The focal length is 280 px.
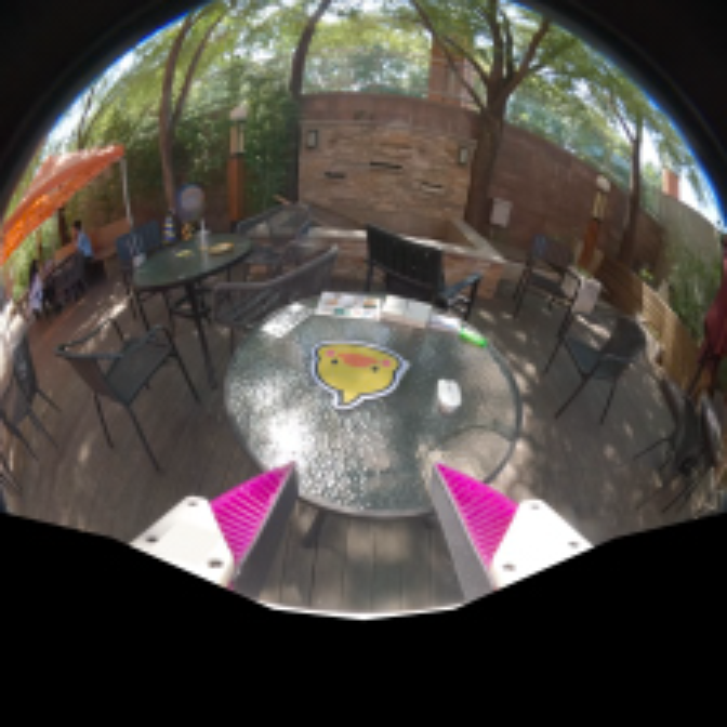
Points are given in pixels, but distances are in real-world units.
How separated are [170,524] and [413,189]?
15.114 feet

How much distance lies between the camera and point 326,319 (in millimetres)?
880

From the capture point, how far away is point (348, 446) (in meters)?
0.549

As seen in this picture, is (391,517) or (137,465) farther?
(137,465)

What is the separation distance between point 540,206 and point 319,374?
525.8 cm

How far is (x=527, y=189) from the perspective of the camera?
358.1 centimetres

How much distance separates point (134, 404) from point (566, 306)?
15.340ft

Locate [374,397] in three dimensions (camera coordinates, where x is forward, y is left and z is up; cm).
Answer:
(65.8, -2.5, -8.1)

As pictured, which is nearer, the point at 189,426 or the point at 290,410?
the point at 290,410

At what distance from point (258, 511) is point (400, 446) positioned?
486 millimetres

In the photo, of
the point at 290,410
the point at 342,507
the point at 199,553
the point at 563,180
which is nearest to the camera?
the point at 199,553

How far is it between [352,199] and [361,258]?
1947mm

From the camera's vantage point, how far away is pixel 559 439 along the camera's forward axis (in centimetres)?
147.3

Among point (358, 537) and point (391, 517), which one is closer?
point (391, 517)

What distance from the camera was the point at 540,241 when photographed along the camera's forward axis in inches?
95.87

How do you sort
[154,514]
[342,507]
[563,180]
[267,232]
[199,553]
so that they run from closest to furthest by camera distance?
[199,553]
[342,507]
[154,514]
[267,232]
[563,180]

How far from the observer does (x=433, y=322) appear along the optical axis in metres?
0.911

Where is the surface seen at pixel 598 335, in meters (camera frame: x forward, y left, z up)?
(2.671, -3.010, 0.342)

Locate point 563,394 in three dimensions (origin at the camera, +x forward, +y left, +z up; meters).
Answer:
(1.795, -1.545, -0.246)

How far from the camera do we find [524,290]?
7.878 feet

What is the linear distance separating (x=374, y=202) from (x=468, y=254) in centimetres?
212.5

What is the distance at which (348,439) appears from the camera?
56.1cm

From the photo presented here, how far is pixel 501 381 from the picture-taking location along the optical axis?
74.1 centimetres
